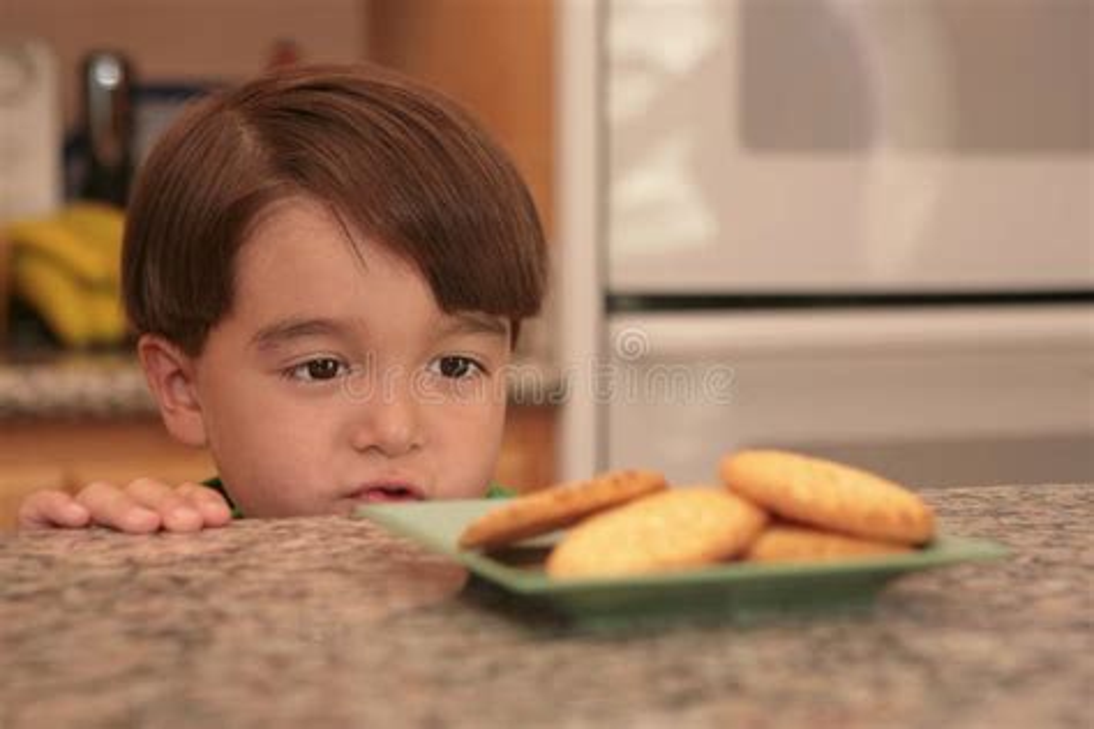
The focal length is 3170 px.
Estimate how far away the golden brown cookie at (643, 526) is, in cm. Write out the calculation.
Endpoints: (557, 544), (768, 519)
True size: about 5.5 cm
Size in pixels = sqrt((768 - 557)^2 + (544 - 519)^2) = 212 px
Distance from the camera = focal length * true size / size in pixels = 3170 * 5.5 / 212 = 82.2 cm
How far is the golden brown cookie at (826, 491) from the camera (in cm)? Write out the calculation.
Endpoints: (719, 468), (935, 522)
True size: about 6.0 cm
Size in pixels = sqrt((935 - 719)^2 + (522 - 468)^2) = 223 px
Distance from the camera = focal length * true size / size in pixels = 3170 * 6.0 / 223 = 85.3 cm
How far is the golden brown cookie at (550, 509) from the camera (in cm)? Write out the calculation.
Endpoints: (459, 540), (662, 475)
True size: about 5.8 cm
Size in pixels = sqrt((662 - 459)^2 + (540 - 475)^2) = 213 px
Distance from the camera = focal length * true size / size in pixels = 3170 * 5.8 / 213 = 86.3 cm
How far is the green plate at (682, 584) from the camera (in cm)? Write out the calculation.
Endpoints: (358, 511), (976, 560)
True size: about 16.3 cm
Size in pixels = sqrt((976 - 358)^2 + (560 - 511)^2) = 620 px
Distance from the camera = focal length * true size / size in pixels = 3170 * 16.3 / 620 = 83.3 cm
